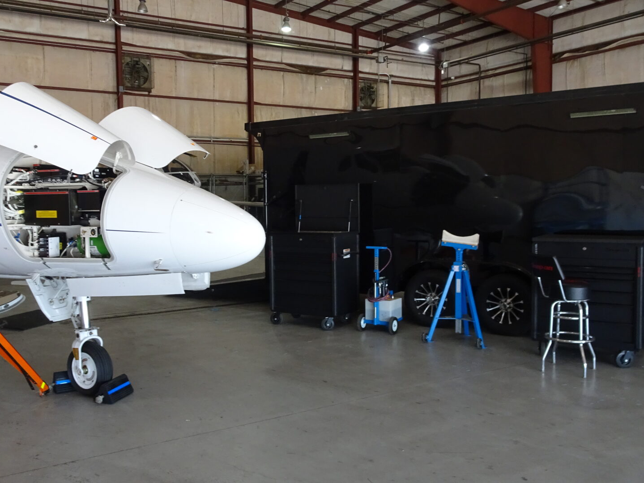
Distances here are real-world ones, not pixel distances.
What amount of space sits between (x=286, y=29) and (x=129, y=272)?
10.7 m

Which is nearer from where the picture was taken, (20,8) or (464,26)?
(20,8)

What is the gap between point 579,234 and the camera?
5228 millimetres

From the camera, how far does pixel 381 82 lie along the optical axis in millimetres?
17170

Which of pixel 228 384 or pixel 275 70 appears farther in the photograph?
pixel 275 70

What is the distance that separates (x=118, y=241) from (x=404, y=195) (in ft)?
12.3

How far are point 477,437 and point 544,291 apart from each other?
2.06m

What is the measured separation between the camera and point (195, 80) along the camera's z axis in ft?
45.6

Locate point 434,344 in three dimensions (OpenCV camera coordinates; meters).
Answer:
(1.04, 0.95, 5.40)

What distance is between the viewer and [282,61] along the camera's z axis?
15.2 metres

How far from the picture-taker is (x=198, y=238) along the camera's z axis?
322 cm

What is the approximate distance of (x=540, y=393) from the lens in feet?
13.2

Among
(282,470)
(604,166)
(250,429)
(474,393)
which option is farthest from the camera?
(604,166)

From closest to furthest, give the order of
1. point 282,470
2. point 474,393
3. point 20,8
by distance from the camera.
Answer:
point 282,470 < point 474,393 < point 20,8

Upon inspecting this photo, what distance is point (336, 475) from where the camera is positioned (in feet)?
9.13

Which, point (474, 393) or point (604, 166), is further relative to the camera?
point (604, 166)

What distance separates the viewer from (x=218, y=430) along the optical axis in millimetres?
3334

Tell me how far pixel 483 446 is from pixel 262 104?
42.6 feet

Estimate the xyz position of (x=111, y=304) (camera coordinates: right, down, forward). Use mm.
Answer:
(-2828, 846, 7628)

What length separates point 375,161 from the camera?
6479mm

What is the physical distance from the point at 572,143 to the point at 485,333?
1.99 m

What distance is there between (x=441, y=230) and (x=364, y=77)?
11.7 meters

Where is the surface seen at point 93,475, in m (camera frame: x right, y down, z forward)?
(-1.11, 1.14, 2.77)
